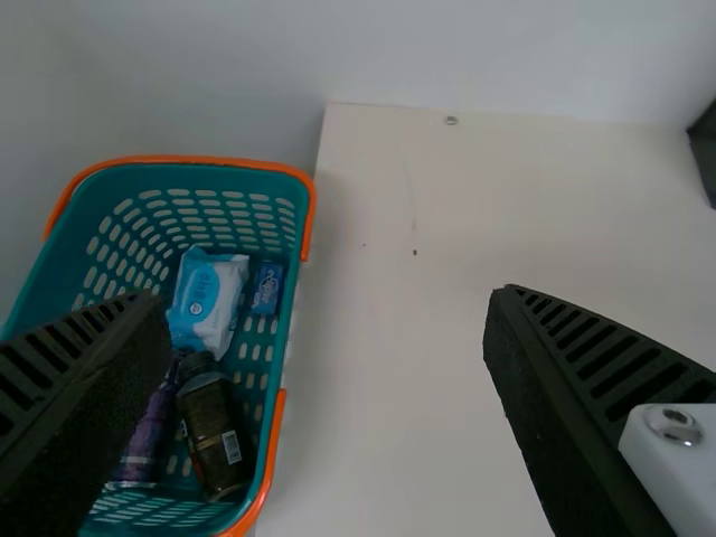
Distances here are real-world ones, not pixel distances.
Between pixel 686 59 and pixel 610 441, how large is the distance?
0.607 meters

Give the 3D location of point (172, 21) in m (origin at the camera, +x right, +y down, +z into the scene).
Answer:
(-0.220, -0.285, 0.514)

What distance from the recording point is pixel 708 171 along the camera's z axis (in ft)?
1.731

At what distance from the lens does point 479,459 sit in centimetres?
39.7

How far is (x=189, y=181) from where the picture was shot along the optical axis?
0.522m

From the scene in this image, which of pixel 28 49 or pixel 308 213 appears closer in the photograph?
pixel 308 213

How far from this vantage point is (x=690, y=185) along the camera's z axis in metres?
0.533

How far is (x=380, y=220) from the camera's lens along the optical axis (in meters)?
0.514

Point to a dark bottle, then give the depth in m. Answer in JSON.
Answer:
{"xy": [213, 432], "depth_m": 0.474}

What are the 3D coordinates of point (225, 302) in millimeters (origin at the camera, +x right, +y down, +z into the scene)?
(-174, 54, 572)

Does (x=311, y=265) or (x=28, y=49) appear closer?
(x=311, y=265)

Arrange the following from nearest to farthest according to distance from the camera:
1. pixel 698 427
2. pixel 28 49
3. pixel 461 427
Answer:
pixel 698 427
pixel 461 427
pixel 28 49

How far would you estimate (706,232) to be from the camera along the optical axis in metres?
0.503

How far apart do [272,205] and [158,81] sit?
9.80 inches

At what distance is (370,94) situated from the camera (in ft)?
1.915

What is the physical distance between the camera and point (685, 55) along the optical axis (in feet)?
1.619

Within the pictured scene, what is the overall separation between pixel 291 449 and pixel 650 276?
1.388ft

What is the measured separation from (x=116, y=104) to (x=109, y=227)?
23.7 cm
